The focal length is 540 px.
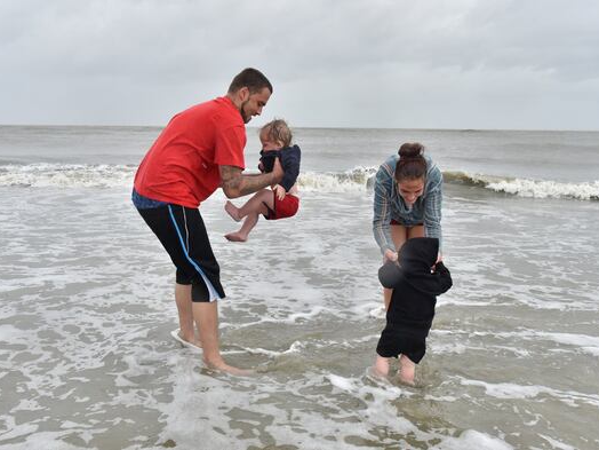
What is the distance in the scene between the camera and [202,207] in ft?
41.2

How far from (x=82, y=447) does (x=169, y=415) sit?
1.73ft

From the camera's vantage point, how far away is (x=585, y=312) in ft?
17.3

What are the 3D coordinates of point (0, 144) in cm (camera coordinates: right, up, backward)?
(-2303, 617, -4188)

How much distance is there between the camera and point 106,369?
390 centimetres

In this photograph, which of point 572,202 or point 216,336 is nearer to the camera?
point 216,336

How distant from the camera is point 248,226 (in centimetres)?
461

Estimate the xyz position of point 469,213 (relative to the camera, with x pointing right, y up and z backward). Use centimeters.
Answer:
(383, 26, -1227)

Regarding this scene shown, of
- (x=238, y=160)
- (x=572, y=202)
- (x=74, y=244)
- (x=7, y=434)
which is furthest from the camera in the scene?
(x=572, y=202)

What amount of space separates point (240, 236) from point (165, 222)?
40.8 inches

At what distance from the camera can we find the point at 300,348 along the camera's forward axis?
4.33m

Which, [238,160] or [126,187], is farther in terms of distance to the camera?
[126,187]

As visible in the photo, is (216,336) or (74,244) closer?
(216,336)

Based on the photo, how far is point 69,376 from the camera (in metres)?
3.76

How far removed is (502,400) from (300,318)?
2074 mm

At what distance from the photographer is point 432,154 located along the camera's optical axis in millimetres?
40812

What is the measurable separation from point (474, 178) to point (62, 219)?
14463 mm

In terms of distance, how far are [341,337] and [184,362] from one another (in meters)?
1.34

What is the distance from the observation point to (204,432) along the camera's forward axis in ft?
10.1

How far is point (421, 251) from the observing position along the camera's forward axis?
3.54 meters

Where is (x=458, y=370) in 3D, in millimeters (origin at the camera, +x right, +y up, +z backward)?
(1151, -1048, -3922)

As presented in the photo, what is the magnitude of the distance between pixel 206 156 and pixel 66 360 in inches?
73.6

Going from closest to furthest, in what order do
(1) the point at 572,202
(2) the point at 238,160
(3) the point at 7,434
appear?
(3) the point at 7,434 → (2) the point at 238,160 → (1) the point at 572,202
